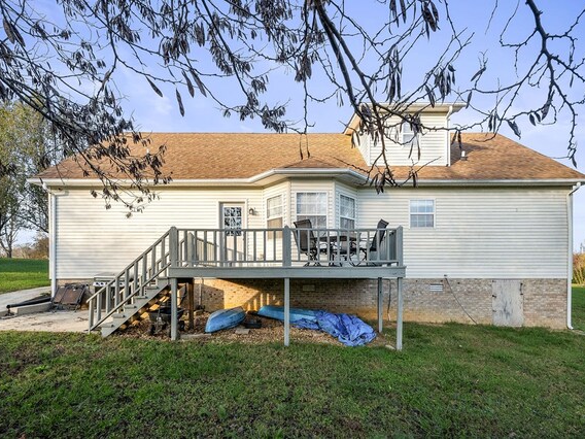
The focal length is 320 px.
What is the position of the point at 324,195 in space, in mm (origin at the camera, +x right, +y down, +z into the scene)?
(861, -634, 8421)

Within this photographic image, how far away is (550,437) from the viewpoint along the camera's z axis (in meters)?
4.01

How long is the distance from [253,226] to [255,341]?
355cm

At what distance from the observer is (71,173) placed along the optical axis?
9473 millimetres

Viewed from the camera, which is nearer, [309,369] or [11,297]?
[309,369]

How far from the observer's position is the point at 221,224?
9393mm

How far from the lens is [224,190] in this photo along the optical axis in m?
9.38

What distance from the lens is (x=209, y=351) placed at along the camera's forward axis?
6.03 m

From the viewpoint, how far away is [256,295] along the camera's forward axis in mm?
9163

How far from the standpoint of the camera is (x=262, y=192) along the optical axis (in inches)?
368

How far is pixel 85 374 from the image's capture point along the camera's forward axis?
16.6 ft

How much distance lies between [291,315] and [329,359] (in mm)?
2155

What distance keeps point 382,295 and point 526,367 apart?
10.9ft

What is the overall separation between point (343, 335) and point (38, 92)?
6522mm

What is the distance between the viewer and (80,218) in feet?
30.8

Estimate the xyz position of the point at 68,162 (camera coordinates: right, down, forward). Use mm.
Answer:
(-7049, -1802, 10388)

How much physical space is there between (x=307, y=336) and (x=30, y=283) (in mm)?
12160

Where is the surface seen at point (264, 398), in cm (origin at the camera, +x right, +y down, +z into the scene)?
(-40, 253, 457)

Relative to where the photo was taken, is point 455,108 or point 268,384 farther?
point 455,108

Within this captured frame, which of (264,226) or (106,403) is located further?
(264,226)

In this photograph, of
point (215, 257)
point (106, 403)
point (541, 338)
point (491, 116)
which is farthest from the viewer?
point (541, 338)

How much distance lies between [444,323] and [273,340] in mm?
5211

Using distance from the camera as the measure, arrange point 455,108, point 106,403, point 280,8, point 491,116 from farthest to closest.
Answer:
point 455,108 → point 106,403 → point 280,8 → point 491,116
